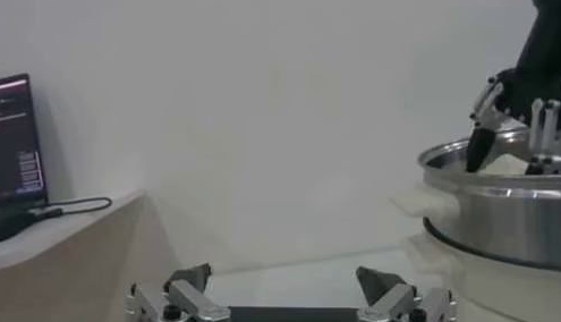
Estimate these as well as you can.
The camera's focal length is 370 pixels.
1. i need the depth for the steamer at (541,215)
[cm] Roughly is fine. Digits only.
29
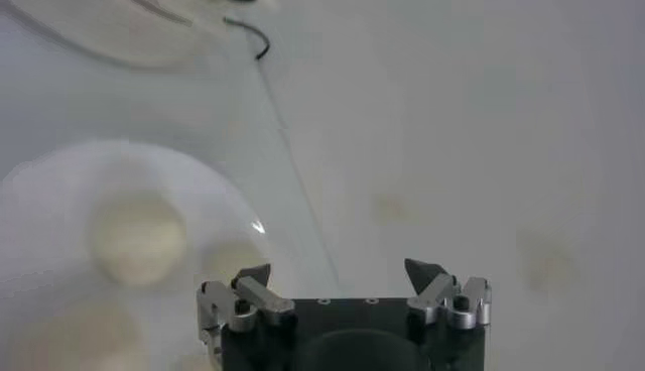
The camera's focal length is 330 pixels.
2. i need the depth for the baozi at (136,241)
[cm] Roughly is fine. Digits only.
30
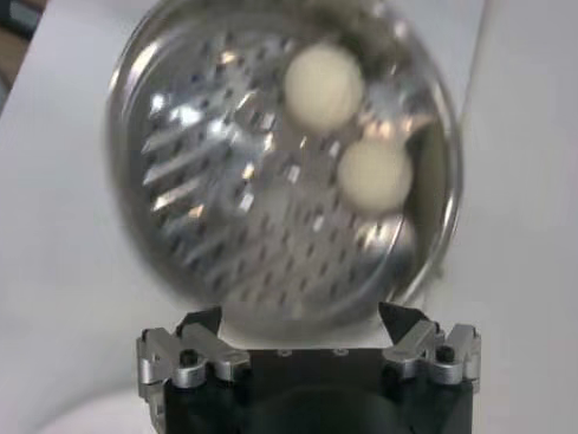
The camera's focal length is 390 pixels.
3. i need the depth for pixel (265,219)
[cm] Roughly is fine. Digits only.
36
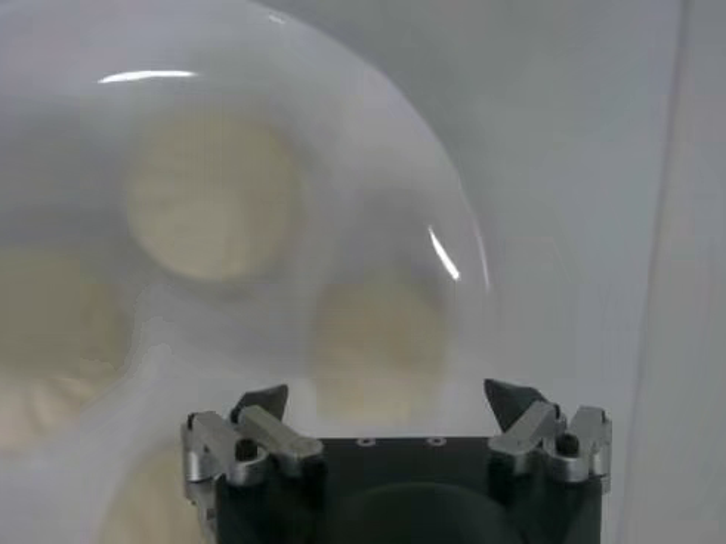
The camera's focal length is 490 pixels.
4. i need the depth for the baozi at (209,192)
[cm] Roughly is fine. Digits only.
24
